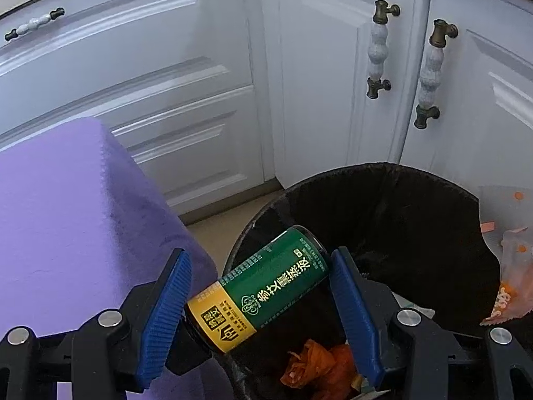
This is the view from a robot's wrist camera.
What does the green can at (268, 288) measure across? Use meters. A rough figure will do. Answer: ~0.02 meters
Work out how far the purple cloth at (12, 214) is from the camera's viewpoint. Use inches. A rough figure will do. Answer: ~8 inches
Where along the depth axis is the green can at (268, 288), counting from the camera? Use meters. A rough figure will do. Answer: ~0.10 meters
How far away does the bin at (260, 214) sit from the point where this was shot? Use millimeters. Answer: ~266 millimeters
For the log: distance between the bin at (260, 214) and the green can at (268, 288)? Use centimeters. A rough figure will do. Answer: ~16 centimeters
